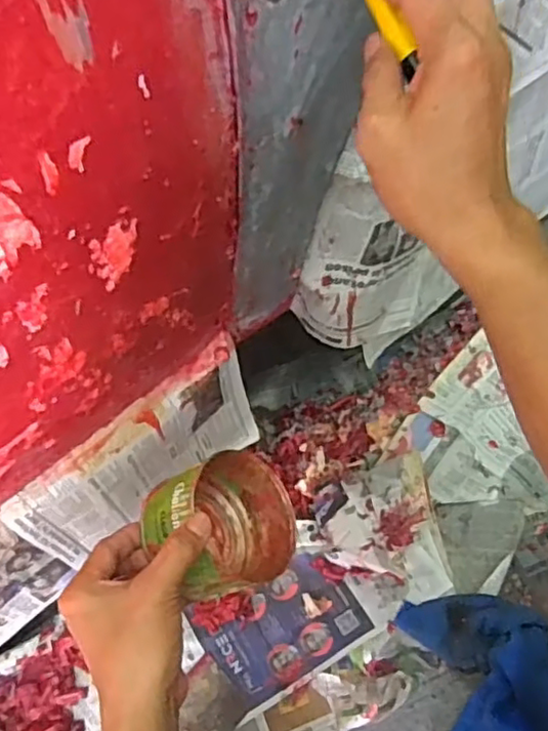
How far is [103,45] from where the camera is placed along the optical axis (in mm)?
425

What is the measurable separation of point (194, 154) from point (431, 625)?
619 mm

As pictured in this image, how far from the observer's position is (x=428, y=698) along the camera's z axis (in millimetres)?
778

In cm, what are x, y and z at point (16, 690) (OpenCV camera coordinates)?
(-33.6, 42.3, 81.3)

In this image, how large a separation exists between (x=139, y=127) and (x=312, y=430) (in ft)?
1.867

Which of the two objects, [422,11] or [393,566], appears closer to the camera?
[422,11]

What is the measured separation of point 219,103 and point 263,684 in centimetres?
67.0

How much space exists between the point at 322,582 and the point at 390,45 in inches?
26.12

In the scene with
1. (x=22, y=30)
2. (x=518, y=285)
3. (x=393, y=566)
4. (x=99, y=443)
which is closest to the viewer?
(x=518, y=285)

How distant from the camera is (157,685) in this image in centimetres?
36.4

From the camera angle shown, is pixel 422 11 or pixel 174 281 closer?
pixel 422 11

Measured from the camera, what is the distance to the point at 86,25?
412 millimetres

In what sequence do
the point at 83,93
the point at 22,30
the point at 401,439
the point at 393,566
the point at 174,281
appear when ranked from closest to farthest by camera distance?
the point at 22,30, the point at 83,93, the point at 174,281, the point at 393,566, the point at 401,439

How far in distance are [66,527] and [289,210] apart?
414 mm

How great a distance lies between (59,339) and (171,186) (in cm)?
14.5

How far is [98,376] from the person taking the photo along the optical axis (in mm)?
603

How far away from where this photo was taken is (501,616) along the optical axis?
2.458ft

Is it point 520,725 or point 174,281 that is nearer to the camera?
point 174,281

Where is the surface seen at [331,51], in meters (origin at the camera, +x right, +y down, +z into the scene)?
(0.044, -0.220, 0.530)

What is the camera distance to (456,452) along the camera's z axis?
3.062 ft

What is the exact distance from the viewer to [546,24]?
724mm

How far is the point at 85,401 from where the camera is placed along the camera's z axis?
61.4 centimetres

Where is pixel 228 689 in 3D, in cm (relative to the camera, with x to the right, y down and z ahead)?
(-6.1, 42.8, 81.1)
